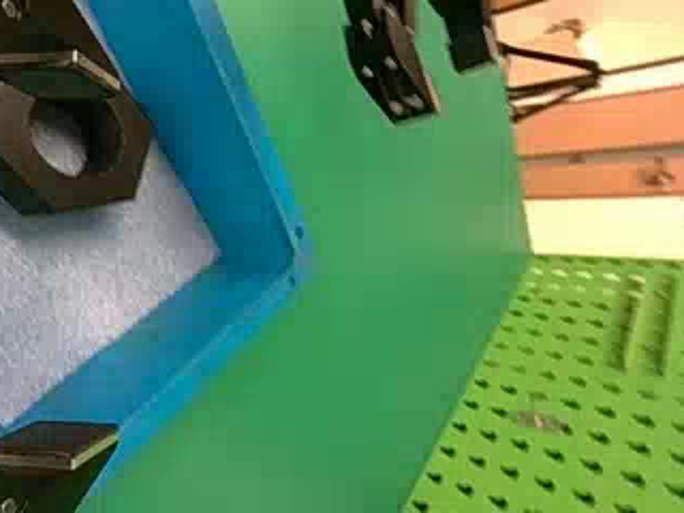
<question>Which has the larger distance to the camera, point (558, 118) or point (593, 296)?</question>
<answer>point (558, 118)</answer>
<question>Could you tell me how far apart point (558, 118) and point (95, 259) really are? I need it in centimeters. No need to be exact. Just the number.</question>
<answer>196</answer>
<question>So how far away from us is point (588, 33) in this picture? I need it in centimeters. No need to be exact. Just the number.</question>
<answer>216</answer>
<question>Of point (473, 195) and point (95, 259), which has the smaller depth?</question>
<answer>point (95, 259)</answer>
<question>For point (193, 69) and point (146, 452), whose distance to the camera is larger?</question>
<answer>point (146, 452)</answer>
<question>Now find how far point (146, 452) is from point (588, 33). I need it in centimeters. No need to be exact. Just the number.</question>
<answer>253</answer>
